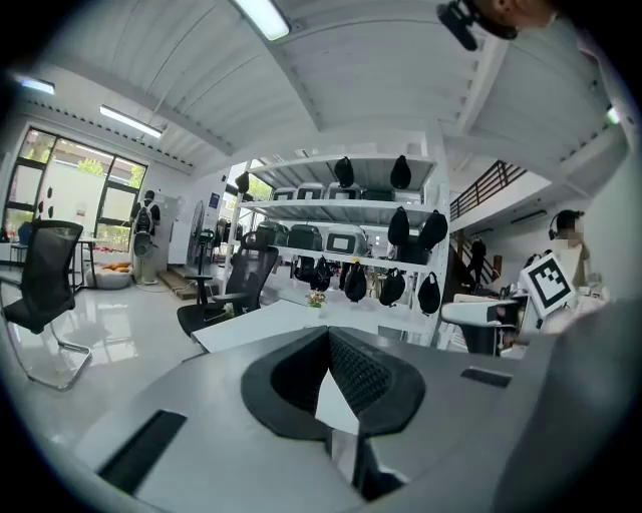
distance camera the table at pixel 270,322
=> ~656 millimetres
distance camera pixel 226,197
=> ~4246 millimetres
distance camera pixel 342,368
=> ~88 millimetres
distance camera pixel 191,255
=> ~3253 millimetres
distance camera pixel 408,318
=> ~1032 millimetres
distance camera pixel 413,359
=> ~61 millimetres
